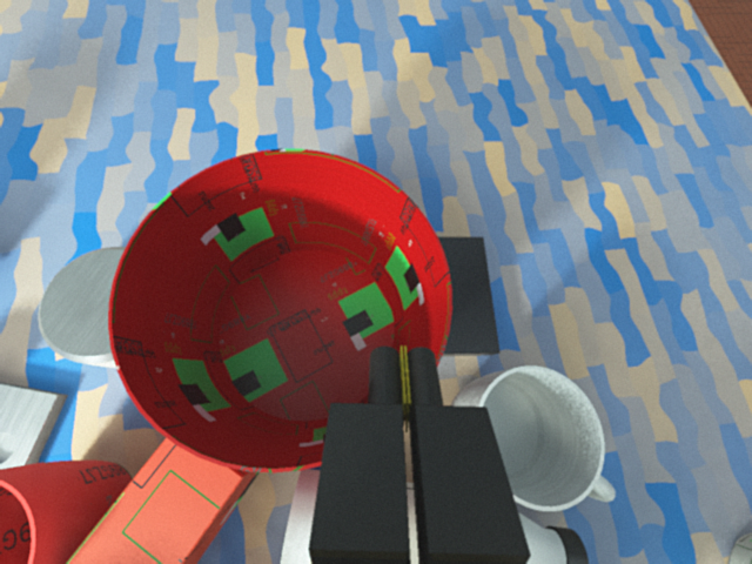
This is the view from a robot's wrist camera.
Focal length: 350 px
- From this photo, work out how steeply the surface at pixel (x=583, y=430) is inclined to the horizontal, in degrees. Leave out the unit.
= 89
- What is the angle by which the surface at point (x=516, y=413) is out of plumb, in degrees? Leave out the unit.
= 90
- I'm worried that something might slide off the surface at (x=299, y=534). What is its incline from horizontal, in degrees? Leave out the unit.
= 5
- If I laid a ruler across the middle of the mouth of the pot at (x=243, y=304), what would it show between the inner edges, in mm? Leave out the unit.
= 163
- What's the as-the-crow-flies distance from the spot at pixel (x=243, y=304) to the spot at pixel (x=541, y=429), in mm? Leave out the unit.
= 250
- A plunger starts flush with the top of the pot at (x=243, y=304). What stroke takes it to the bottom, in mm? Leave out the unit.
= 112
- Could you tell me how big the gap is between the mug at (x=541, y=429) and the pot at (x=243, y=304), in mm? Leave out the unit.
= 43
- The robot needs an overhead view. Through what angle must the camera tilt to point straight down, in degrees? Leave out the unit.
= 19
